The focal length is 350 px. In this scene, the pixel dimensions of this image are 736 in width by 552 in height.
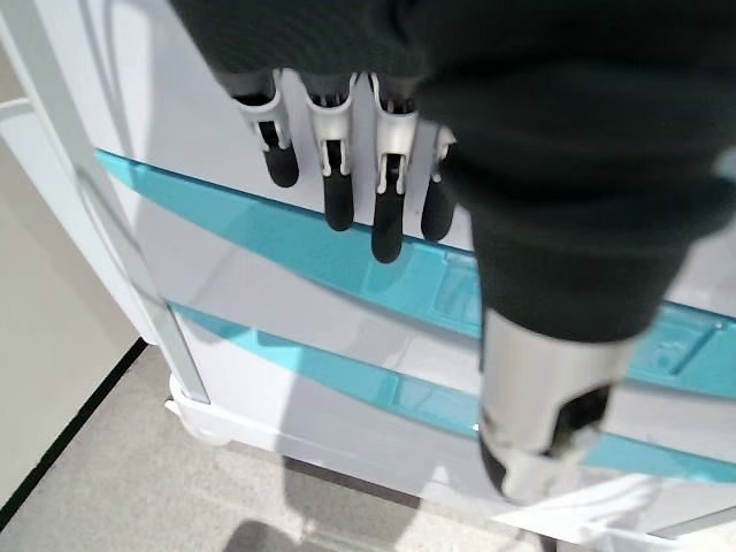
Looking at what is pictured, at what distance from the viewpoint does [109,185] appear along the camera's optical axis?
184 millimetres

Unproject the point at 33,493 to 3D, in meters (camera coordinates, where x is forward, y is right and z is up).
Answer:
(0.489, -0.454, -0.265)

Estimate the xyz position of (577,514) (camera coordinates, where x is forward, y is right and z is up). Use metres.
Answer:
(0.301, 0.183, -0.180)

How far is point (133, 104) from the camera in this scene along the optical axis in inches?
5.76

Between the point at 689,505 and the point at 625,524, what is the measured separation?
63 mm

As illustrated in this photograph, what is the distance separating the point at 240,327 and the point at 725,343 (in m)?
0.249

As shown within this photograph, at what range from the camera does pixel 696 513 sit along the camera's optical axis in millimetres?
251

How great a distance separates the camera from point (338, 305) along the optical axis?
0.634 ft

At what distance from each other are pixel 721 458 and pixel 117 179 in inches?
14.13

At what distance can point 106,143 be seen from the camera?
16.5 centimetres

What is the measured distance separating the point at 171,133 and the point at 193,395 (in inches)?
10.31

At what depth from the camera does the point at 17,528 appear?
1.506 feet

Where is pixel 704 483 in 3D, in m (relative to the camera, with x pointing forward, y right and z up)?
(0.221, 0.214, -0.114)

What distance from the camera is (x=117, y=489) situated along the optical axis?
50.8 centimetres

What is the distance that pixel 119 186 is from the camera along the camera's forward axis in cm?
18.2

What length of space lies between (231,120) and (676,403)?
245 mm

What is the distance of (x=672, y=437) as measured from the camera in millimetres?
198
